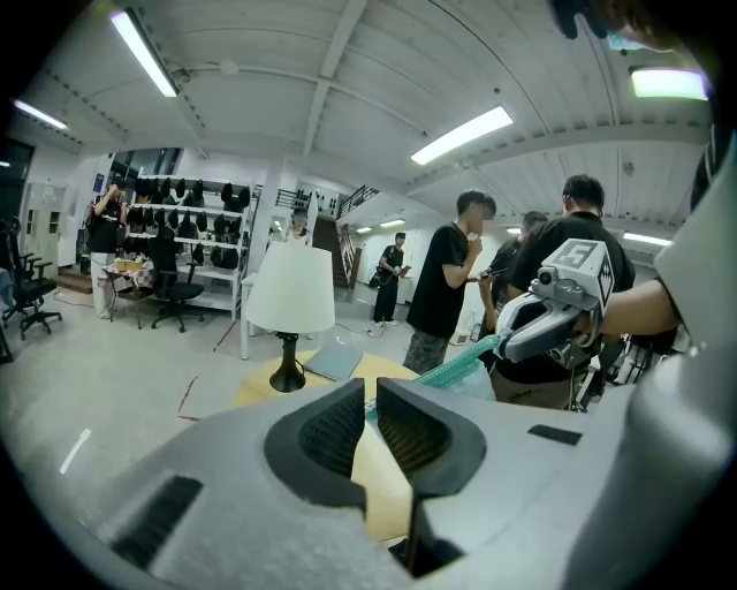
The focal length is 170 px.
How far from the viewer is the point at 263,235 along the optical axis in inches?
97.61

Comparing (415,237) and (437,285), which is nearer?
(437,285)

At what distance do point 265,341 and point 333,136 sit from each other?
10.085 feet

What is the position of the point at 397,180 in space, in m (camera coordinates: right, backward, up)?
(0.603, -3.182, 2.330)

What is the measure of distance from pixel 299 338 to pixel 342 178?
2852 mm

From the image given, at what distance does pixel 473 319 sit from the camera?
3.441 meters

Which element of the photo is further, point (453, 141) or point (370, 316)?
point (370, 316)

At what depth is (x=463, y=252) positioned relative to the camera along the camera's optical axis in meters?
0.825

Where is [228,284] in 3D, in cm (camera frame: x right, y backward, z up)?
(-249.6, -261.9, 17.2)

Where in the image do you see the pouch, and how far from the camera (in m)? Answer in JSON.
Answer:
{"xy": [466, 357], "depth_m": 0.165}

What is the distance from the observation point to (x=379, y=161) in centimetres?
264.9

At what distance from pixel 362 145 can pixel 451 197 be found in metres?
2.106

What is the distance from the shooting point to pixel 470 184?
2535 mm

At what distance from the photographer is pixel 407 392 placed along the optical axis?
86 mm

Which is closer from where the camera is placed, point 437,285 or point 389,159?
point 437,285

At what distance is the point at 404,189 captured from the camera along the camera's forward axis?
3.293 meters

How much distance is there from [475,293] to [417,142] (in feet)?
9.994

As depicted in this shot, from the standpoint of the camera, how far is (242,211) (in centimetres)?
191.3
